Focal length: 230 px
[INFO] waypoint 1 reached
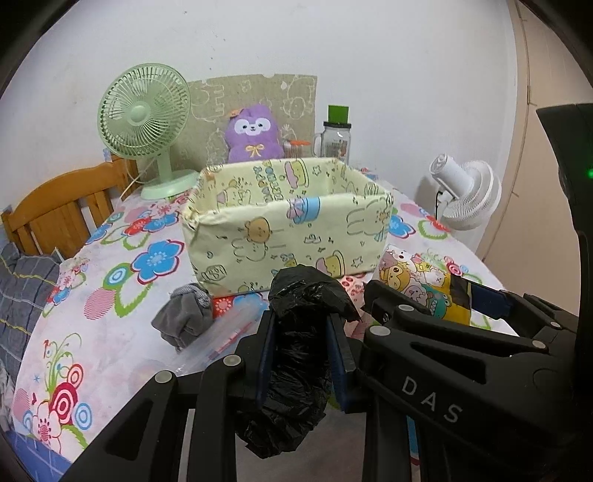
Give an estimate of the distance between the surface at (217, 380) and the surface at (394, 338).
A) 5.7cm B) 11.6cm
A
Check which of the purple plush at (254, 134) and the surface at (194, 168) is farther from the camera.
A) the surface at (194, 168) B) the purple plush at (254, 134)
A
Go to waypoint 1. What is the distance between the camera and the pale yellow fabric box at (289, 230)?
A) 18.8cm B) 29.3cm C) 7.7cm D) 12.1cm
A
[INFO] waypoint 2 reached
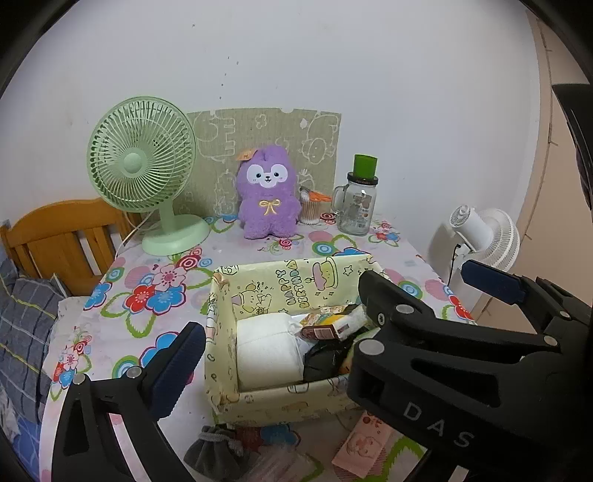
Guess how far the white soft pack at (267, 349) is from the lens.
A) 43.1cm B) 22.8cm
B
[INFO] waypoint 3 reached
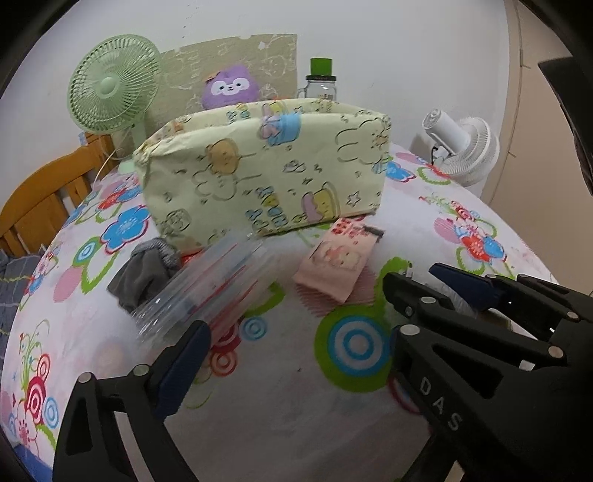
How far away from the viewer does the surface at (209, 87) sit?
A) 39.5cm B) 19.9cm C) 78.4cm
A
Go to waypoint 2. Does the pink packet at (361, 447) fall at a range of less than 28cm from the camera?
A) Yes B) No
A
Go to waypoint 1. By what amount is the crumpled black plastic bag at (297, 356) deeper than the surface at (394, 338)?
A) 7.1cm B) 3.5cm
B
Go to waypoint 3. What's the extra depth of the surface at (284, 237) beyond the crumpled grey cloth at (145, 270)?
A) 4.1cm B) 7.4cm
B
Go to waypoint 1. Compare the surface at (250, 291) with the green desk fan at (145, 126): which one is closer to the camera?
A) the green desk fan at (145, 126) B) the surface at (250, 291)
B
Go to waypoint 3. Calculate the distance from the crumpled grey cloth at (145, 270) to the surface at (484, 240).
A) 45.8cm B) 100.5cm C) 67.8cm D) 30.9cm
D
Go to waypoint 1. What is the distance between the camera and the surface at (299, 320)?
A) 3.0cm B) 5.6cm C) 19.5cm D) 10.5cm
D
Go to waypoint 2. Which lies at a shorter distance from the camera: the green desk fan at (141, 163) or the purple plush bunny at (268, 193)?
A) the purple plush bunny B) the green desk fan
B
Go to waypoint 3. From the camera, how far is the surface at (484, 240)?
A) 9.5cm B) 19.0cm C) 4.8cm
B
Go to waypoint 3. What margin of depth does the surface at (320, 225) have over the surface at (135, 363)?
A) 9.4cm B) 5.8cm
A
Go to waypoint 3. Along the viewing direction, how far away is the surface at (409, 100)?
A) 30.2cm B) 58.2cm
B
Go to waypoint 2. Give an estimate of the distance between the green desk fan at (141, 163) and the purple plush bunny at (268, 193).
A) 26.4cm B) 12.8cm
A
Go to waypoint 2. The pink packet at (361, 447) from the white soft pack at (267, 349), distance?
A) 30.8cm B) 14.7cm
B
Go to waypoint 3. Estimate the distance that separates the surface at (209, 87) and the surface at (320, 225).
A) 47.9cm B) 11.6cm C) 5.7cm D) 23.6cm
A
